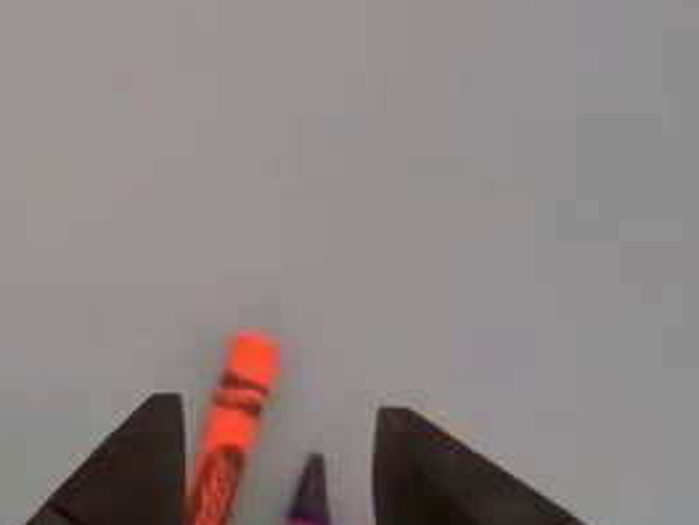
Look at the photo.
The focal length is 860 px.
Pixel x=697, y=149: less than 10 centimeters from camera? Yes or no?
No

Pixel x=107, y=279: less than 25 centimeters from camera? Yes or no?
Yes

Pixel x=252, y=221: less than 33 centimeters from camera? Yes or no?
Yes

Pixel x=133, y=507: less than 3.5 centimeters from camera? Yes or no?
No

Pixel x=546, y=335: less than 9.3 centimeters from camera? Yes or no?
No

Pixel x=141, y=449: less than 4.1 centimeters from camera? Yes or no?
No

